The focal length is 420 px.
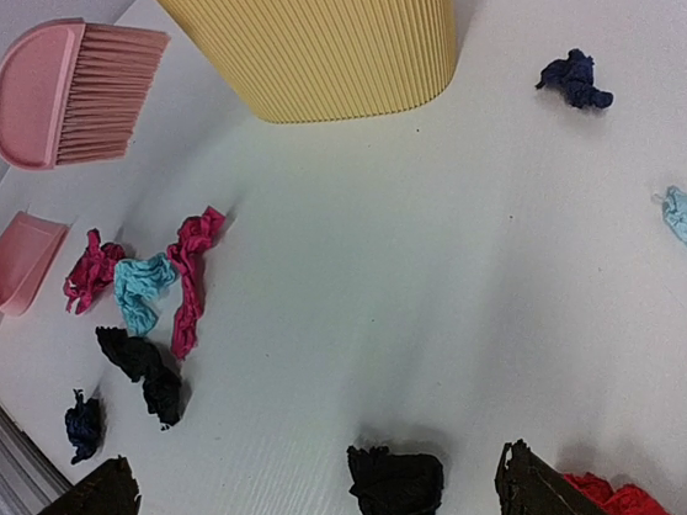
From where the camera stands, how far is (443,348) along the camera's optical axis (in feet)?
0.79

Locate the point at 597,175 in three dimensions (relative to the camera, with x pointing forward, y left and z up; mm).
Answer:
(255, -176, 58)

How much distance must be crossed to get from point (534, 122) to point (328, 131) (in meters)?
0.17

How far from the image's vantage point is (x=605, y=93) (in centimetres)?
25.7

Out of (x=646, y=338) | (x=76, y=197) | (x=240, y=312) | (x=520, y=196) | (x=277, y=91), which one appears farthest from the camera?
(x=76, y=197)

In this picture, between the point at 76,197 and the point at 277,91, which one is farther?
the point at 76,197

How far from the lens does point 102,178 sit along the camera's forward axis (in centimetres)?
41.9

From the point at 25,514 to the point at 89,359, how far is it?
0.17 metres

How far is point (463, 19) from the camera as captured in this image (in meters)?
0.36

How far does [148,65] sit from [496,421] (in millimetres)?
317

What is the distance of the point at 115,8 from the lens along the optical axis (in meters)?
0.66

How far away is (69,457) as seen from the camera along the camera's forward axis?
280mm

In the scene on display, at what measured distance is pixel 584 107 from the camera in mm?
280

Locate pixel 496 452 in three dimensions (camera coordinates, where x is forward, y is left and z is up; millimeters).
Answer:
(205, -85, -106)

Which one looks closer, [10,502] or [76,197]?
[10,502]

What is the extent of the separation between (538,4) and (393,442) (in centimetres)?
41.3

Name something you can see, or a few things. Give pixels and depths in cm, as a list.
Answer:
- light blue scrap (685, 218): 20.8 cm
- black scrap (397, 497): 19.4 cm
- navy scrap (574, 79): 26.3 cm

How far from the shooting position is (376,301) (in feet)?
0.87
